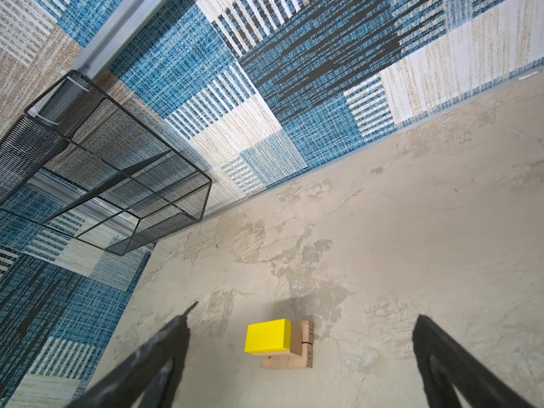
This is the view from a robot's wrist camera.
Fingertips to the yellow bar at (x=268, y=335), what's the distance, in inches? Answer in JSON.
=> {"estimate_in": 8.8}
